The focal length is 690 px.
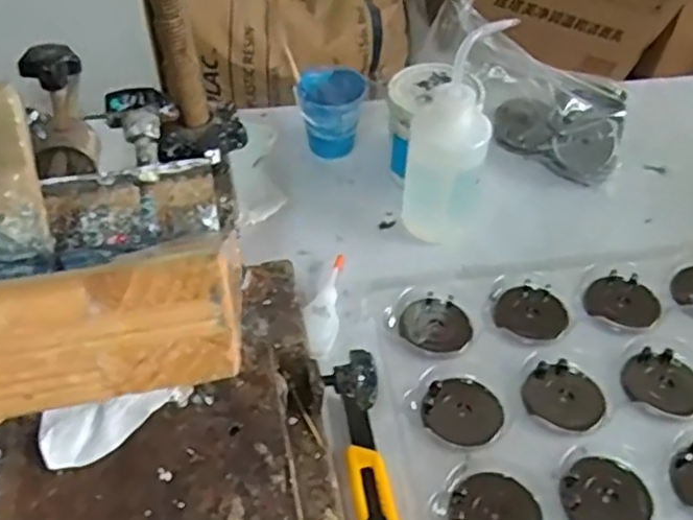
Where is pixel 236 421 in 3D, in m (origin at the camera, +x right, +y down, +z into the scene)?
(-0.064, 0.093, 0.395)

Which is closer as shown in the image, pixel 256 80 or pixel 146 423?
pixel 146 423

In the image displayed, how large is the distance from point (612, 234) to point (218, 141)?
38.0 centimetres

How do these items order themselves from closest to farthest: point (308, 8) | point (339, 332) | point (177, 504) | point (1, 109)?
1. point (1, 109)
2. point (177, 504)
3. point (339, 332)
4. point (308, 8)

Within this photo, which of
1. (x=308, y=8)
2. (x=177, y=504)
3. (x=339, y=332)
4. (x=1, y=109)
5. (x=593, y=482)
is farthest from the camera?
(x=308, y=8)

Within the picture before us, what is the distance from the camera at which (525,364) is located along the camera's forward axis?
0.51m

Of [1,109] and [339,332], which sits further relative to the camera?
[339,332]

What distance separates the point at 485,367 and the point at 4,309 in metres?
0.42

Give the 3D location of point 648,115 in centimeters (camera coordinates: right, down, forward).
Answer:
(31.0, -14.9, 72.0)

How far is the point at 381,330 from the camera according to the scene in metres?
0.53

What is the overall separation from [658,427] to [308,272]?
28.3cm

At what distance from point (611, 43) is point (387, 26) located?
1.807 ft

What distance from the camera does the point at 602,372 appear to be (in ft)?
1.64

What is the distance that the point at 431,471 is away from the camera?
0.46 metres

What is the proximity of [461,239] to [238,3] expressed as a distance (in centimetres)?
117.6

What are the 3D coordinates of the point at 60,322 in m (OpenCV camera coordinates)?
(-0.054, 0.012, 0.128)

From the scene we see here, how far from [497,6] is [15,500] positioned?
5.012ft

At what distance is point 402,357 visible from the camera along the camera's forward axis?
0.51m

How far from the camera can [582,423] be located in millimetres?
477

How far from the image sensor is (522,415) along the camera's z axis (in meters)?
0.48

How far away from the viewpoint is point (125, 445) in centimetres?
38.4

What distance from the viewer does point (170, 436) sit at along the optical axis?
0.39 meters

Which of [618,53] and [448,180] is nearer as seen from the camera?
[448,180]
